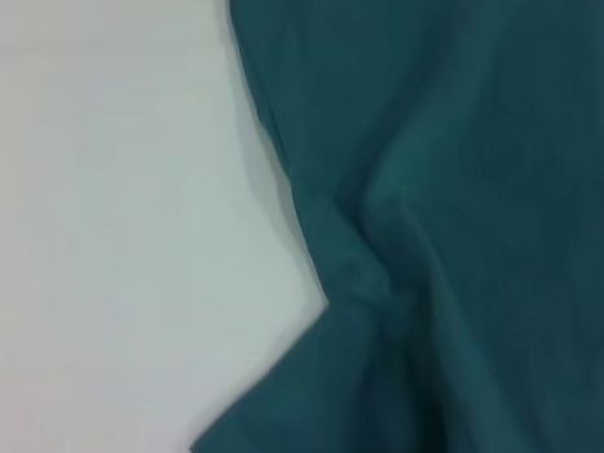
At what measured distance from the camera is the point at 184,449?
0.270 metres

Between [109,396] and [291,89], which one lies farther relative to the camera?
[291,89]

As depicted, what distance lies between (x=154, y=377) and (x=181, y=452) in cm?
2.8

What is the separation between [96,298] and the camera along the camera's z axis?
0.292 meters

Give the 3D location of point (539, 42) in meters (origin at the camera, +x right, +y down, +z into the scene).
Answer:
(0.114, -0.089, 0.389)

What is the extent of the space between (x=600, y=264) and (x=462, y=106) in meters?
0.090

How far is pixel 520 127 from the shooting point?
0.362 m

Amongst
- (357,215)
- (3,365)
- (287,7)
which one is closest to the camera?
(3,365)

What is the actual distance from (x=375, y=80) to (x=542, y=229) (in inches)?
3.85

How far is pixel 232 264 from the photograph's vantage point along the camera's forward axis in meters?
0.308

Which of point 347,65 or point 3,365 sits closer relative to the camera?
point 3,365

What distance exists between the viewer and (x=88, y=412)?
0.888 feet

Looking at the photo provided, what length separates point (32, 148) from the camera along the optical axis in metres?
0.321

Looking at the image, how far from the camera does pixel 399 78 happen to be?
0.363m

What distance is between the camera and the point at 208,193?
12.71 inches

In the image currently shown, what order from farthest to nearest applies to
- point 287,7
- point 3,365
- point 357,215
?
point 287,7 → point 357,215 → point 3,365

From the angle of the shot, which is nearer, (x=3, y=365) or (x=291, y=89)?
(x=3, y=365)

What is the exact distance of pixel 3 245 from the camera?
0.297m

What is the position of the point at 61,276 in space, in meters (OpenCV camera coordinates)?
(-0.091, 0.019, 0.294)

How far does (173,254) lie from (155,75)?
91 mm

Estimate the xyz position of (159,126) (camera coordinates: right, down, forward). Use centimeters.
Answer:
(-6.1, -4.3, 33.6)

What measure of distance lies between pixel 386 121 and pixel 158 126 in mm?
99

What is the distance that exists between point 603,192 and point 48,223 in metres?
0.235
